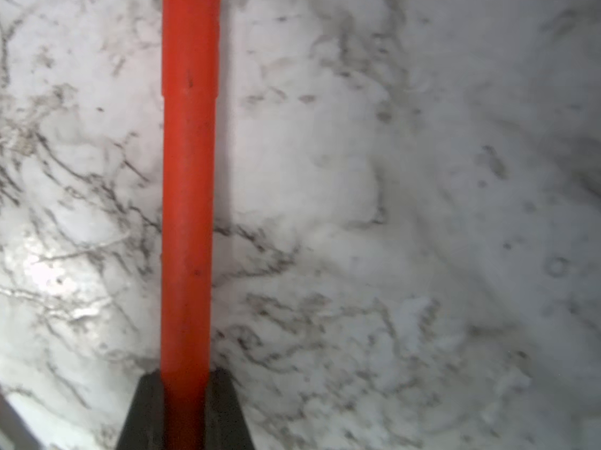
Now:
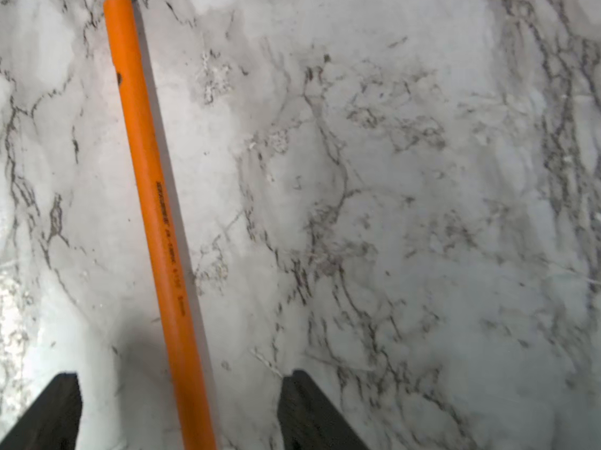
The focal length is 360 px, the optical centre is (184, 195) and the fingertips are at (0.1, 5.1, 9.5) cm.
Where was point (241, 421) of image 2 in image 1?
[9, 362]
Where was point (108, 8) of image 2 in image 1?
out of view
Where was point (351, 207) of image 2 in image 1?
[19, 49]
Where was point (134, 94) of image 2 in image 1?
out of view
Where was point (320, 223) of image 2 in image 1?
out of view
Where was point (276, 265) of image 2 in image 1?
out of view
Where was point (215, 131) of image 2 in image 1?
out of view
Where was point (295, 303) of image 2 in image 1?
[7, 209]
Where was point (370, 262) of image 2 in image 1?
[72, 108]
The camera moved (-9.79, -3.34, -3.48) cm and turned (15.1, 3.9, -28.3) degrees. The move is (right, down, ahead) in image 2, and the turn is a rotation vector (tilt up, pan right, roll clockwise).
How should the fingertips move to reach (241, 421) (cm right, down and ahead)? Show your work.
Match in image 1: (9, 362)
Lens distortion: small
With the camera's turn undone = (9, 362) rotated by (-15.1, -3.9, 28.3) degrees = (-145, 364)
Shift in x = -145 - 241 = -386 px
Pixels from centre = -145 - 184 = -329 px
Depth = (focal length · move right - pixels from centre · move ahead) / shift = (360 · (-9.79) - (-329) · (-3.48)) / (-386) = (-3524.4 - 1144.92) / (-386) = -4669.32 / (-386) = 12.1 cm
Right of the camera ≈ 1.9 cm
Down from the camera ≈ 7.1 cm
From the fingertips = (right, down, depth) - fingertips = (1.9, 7.1, 12.1) - (0.1, 5.1, 9.5) = (1.8, 2.0, 2.6) cm
Would the fingertips close on that exact spot? no
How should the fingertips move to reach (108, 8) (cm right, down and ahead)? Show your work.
Match in image 1: out of view, so can't triangulate
Depth by eye ≈ 13.6 cm
Right of the camera ≈ -2.8 cm
Down from the camera ≈ -6.6 cm
From the fingertips = (right, down, depth) - fingertips = (-2.8, -6.6, 13.6) - (0.1, 5.1, 9.5) = (-2.9, -11.7, 4.1) cm
Would the fingertips close on that exact spot? no
